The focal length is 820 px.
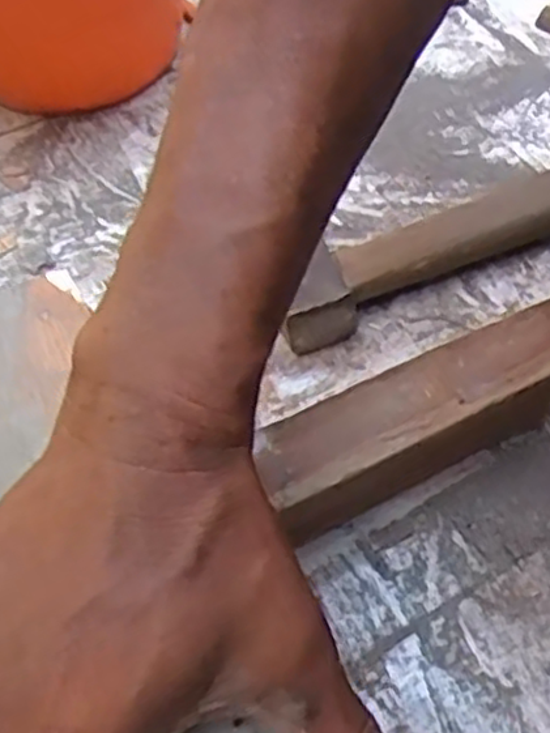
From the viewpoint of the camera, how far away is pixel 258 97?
9.32 inches

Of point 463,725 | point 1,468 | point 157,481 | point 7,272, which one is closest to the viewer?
point 157,481

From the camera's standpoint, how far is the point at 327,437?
35.1 cm

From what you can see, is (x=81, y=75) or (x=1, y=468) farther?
(x=81, y=75)

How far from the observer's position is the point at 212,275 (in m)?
0.232

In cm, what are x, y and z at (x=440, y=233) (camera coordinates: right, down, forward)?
(9.4, -7.6, 45.3)

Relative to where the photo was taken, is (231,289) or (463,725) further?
(463,725)

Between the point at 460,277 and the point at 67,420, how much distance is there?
0.933 ft

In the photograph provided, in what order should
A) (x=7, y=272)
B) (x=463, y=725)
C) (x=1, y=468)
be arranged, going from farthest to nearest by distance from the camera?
(x=7, y=272) > (x=463, y=725) > (x=1, y=468)

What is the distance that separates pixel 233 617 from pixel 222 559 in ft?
0.047

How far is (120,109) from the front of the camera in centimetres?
55.2

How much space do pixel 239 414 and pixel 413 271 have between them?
0.798ft

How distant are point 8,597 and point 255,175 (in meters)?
0.131

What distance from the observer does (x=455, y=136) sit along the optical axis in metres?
0.520

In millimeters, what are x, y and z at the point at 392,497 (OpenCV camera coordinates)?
(57, 61, 400)

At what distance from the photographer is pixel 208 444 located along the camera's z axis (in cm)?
22.9

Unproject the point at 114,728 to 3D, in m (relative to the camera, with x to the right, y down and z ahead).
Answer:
(-0.037, 0.084, 0.209)

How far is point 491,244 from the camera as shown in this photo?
0.452m

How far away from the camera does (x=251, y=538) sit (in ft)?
0.755

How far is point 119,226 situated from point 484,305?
0.728 ft

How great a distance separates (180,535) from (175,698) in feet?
0.126

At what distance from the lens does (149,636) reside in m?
0.215
